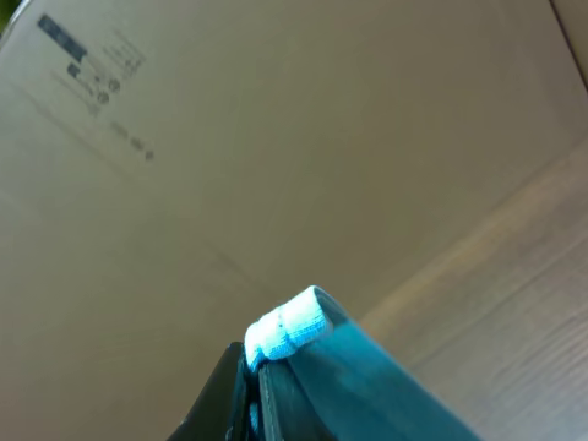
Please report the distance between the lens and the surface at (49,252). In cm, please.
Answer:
I'd estimate 60.7 cm.
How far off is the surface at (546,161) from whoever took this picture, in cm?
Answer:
Roughly 78.7 cm.
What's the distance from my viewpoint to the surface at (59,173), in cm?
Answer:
Roughly 56.0 cm from the viewpoint.
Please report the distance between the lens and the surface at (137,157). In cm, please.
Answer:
Its depth is about 58.3 cm.
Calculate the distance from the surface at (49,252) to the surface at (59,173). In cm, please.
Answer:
The distance is about 14.0 cm.
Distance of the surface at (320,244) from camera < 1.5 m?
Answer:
Yes.
